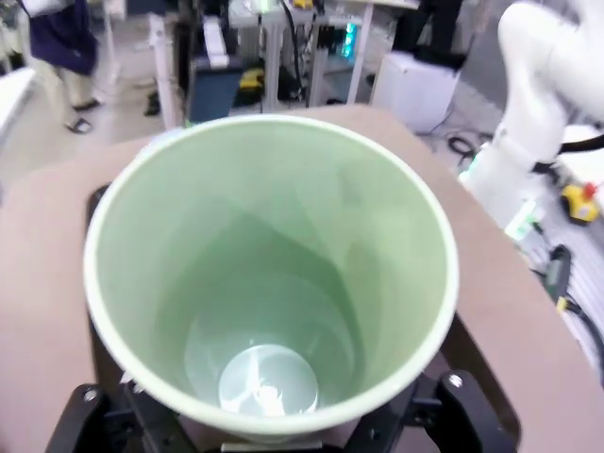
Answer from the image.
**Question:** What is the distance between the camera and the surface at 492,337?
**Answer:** roughly 0.283 meters

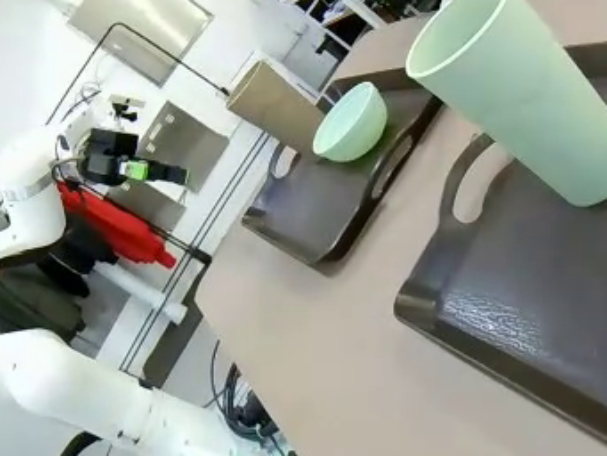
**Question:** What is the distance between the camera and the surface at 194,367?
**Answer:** roughly 3.775 meters

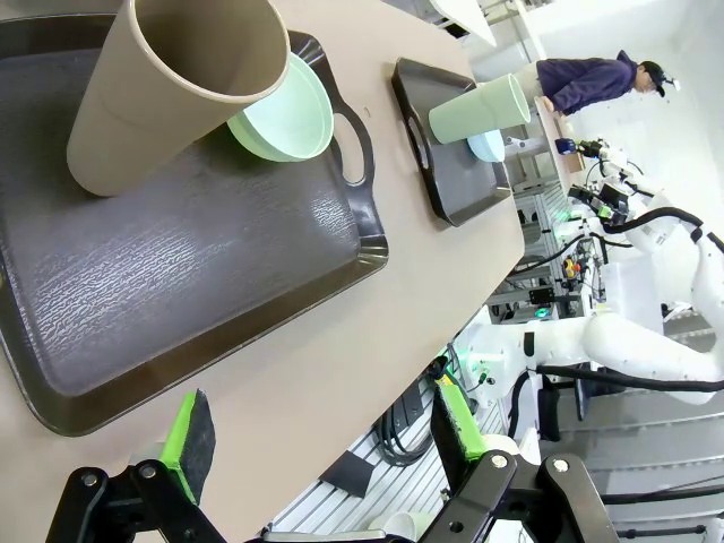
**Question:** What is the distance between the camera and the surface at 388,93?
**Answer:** roughly 0.586 meters

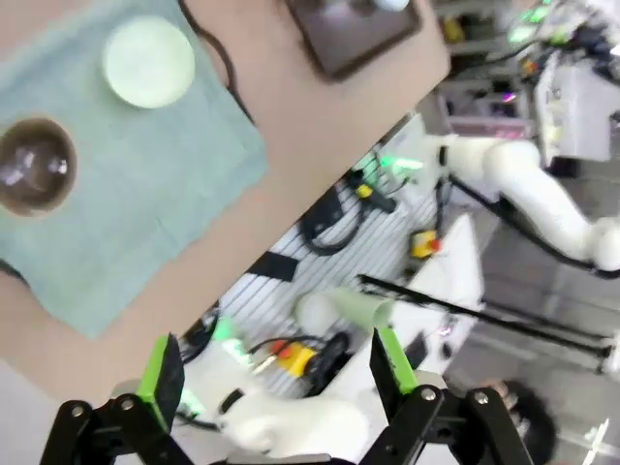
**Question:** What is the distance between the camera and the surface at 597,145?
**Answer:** roughly 1.645 meters

